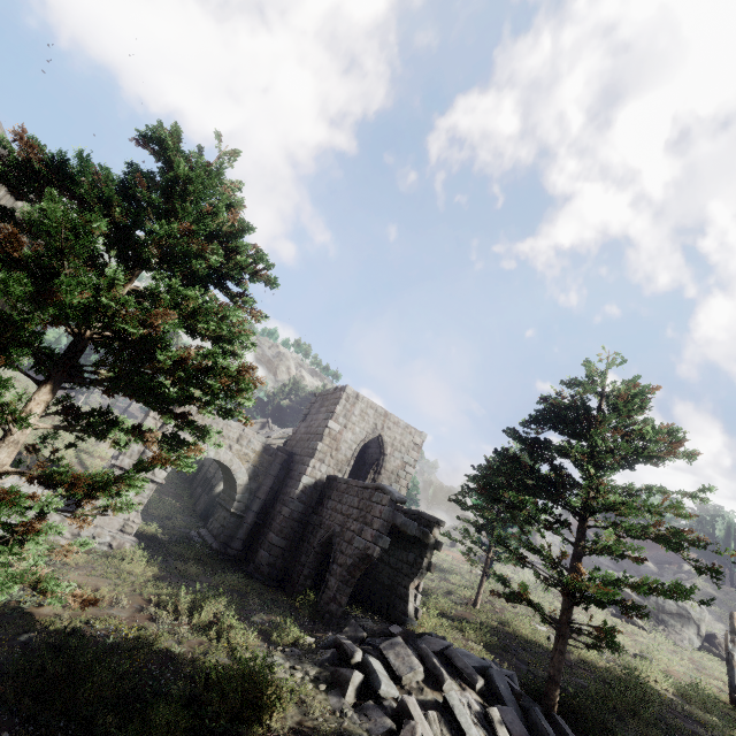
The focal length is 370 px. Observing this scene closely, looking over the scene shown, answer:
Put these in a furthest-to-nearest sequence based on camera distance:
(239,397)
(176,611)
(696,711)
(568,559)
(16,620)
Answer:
(568,559)
(696,711)
(176,611)
(16,620)
(239,397)

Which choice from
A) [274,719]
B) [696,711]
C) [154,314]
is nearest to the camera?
[154,314]

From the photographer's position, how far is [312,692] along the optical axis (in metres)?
8.27

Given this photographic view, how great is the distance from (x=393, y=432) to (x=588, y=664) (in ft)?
44.5

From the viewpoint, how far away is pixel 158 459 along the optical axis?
529 cm

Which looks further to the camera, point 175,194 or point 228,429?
point 228,429

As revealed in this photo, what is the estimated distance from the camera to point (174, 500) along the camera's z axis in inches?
1030

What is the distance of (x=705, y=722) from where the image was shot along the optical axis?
13805mm

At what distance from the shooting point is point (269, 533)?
676 inches

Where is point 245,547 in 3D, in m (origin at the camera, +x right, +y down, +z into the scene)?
(-6.11, 8.97, 18.34)

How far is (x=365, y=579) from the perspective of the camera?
666 inches

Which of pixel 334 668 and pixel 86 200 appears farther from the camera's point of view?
pixel 334 668

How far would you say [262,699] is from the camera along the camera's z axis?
7.12 metres

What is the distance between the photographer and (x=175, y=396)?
693 cm

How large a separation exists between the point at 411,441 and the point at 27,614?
54.0ft

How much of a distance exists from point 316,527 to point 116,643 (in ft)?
28.9

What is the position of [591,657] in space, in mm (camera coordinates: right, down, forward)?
(10399, 13447, 17109)

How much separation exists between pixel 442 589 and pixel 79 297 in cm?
2437

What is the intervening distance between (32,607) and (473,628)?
14872mm

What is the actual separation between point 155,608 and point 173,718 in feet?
19.8

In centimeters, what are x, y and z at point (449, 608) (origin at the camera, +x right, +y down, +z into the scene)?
(388, 1154, 1762)

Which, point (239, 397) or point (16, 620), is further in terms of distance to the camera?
point (16, 620)

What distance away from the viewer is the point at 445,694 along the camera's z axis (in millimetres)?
8109
